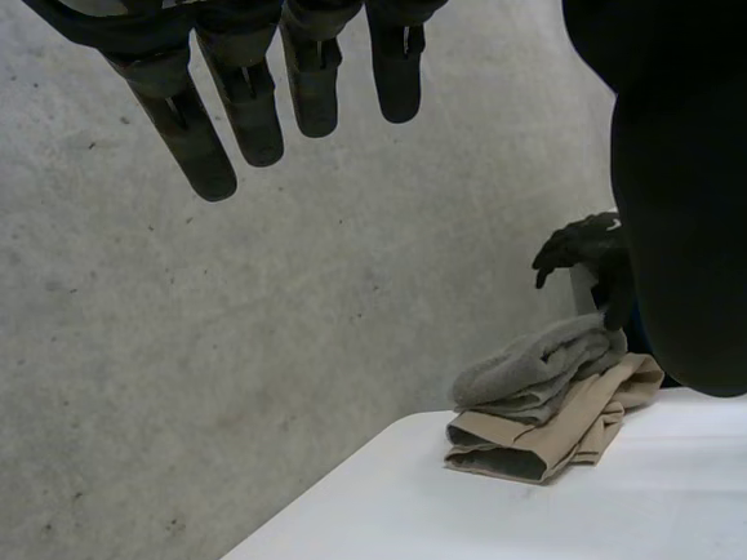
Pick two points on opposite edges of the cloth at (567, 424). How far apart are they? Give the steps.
Real size ≈ 27.5 cm
Endpoints: (448, 466), (655, 394)
Size in pixels = √((655 − 448)² + (466 − 394)²) = 219 px
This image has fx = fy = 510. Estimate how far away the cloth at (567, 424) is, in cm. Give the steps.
Depth = focal length × real size / size in pixels = 510 × 27.5 / 219 = 64.0 cm
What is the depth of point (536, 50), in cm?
182.6
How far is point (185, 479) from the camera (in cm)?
66.1
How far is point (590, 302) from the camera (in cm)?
176.3
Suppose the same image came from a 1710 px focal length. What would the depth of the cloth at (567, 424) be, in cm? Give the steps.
Depth = focal length × real size / size in pixels = 1710 × 27.5 / 219 = 214.7 cm
